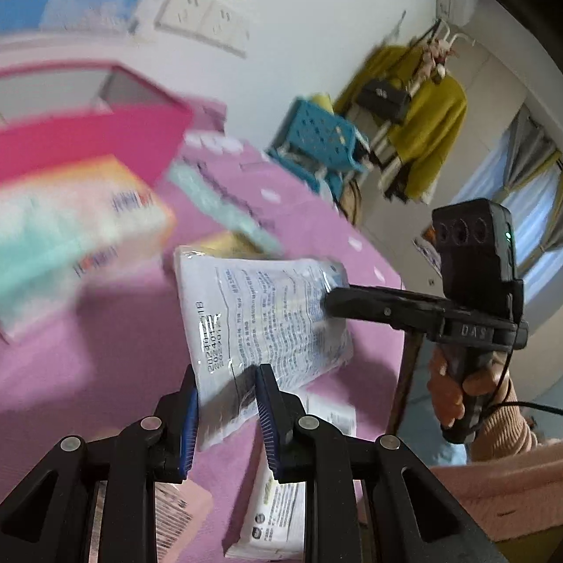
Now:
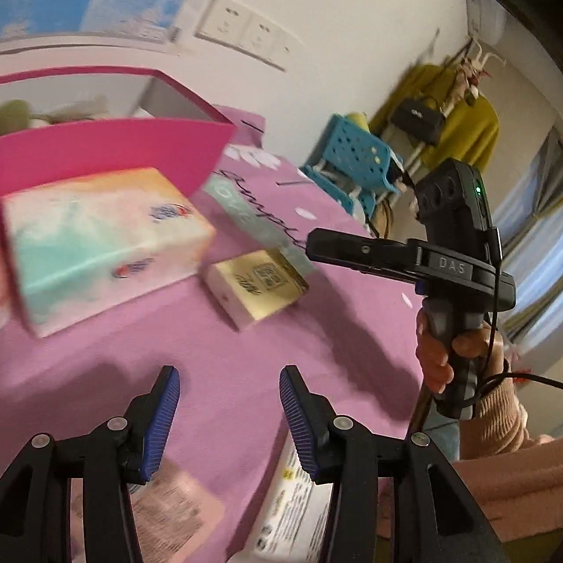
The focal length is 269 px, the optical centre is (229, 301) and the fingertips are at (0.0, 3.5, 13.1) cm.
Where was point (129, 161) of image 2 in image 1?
[88, 155]
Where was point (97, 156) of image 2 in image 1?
[57, 152]
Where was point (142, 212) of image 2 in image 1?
[103, 204]
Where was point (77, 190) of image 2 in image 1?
[37, 186]
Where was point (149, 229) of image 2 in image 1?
[110, 220]
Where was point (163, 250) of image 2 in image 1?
[125, 240]
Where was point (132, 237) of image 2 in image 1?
[94, 230]
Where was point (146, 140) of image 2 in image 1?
[106, 133]
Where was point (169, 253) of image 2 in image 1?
[131, 242]
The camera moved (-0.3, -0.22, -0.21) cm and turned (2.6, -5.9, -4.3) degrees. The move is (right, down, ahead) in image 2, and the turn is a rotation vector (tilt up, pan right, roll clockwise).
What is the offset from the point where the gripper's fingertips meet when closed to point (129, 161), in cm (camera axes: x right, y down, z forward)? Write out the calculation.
Same point in image 1: (88, 155)
Lens distortion: too large to triangulate
Depth ~ 17.7 cm
Right of the camera ~ -7.7 cm
Down from the camera ~ -10.8 cm
From the fingertips = (right, down, depth) - fingertips = (-7.7, -10.8, 17.7) - (0.0, 3.5, 13.1) = (-7.7, -14.3, 4.6) cm
Between the fingers? no
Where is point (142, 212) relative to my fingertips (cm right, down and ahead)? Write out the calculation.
Same point in image 1: (103, 204)
Lens distortion: too large to triangulate
Depth ~ 15.1 cm
Right of the camera ~ -5.2 cm
Down from the camera ~ -5.4 cm
From the fingertips = (right, down, depth) - fingertips = (-5.2, -5.4, 15.1) - (0.0, 3.5, 13.1) = (-5.2, -8.9, 2.0) cm
Between the fingers? no
